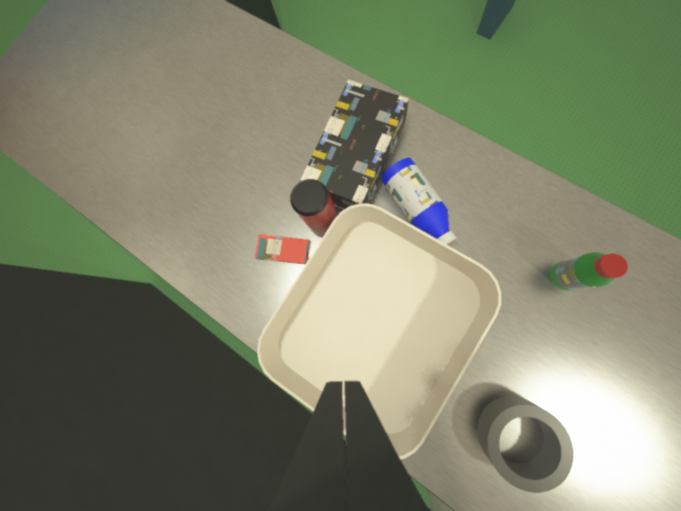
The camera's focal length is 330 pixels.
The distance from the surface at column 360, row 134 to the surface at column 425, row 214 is 16.4 centimeters.
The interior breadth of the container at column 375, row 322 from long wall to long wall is 24.6 centimeters.
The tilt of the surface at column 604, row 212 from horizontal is 0 deg.
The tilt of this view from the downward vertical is 12 deg.
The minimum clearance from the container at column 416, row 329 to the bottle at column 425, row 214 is 0.6 centimeters.
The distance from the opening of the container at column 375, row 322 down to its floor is 8.4 centimeters.
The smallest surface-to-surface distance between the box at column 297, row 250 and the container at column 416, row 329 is 2.1 centimeters.
